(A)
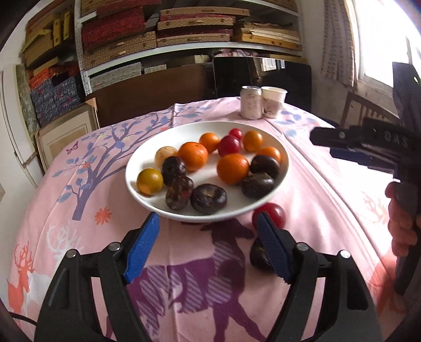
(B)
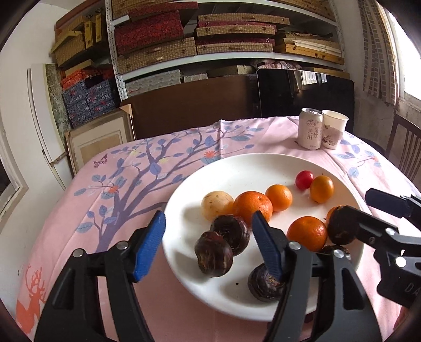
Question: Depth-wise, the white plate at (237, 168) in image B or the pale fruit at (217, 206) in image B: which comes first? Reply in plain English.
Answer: The pale fruit is the nearer one.

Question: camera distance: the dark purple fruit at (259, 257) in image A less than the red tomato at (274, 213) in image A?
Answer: yes

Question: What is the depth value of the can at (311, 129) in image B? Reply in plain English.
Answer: Roughly 30.1 centimeters.

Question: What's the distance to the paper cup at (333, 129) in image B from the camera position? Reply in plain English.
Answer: Depth: 28.2 centimeters.

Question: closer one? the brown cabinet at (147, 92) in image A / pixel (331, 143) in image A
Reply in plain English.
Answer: Pixel (331, 143) in image A, it seems.

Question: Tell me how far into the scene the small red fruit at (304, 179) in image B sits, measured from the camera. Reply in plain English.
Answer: I'd say 21.0 centimeters.

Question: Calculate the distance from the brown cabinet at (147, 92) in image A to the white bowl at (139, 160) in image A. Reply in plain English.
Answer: About 92.0 centimeters apart.

